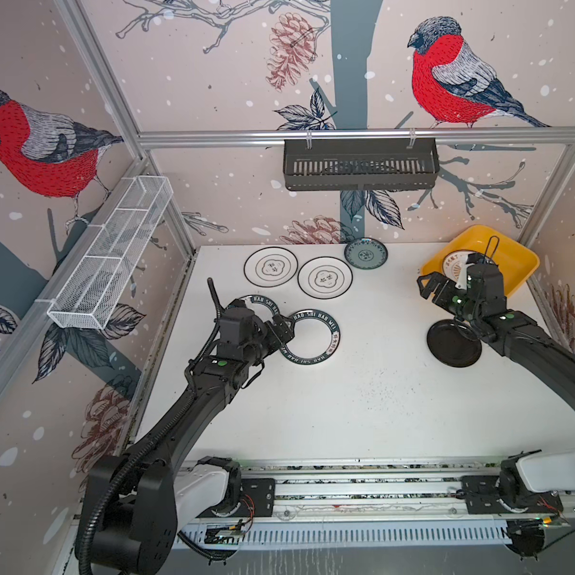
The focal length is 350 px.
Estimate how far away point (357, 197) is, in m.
1.13
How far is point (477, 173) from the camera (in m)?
1.06
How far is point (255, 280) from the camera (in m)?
1.13
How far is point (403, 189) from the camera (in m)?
1.11
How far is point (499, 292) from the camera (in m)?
0.66
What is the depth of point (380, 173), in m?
1.06
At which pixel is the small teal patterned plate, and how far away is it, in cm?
(362, 253), 121.2 cm
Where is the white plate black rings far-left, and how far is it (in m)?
(264, 267), 1.171 m
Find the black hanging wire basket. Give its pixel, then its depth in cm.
(309, 165), 95.2 cm
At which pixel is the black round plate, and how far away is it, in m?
(451, 341), 0.968 m
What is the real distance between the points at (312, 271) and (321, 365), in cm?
34.3
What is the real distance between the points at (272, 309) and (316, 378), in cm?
25.7
